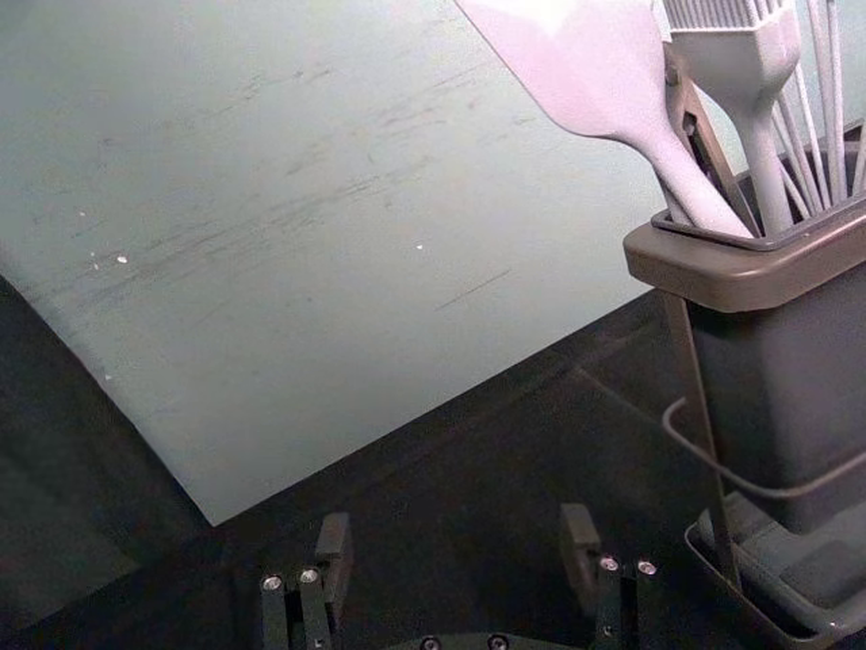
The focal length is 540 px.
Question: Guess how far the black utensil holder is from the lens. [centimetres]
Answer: 17.7 centimeters.

